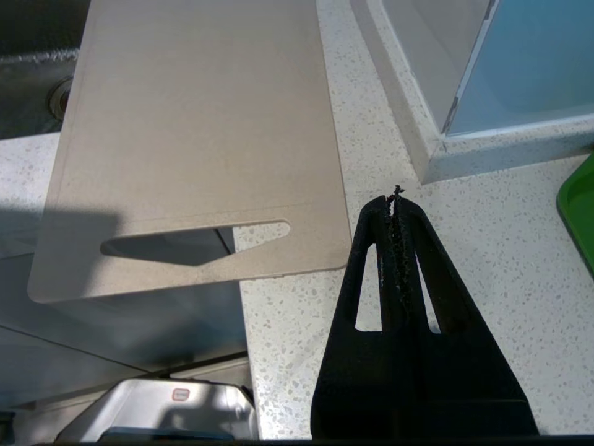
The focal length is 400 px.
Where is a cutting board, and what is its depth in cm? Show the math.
Position in the image: (196, 149)
Opposite edges: (58, 152), (332, 121)
Span in pixels = √((332 - 58)² + (152 - 121)²) = 276 px
Real span ≈ 24.7 cm
Distance = focal length · real span / span in pixels = 400 · 24.7 / 276 = 35.8 cm
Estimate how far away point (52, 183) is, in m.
0.340
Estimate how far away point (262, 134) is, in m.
0.373
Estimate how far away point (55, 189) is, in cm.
33.7
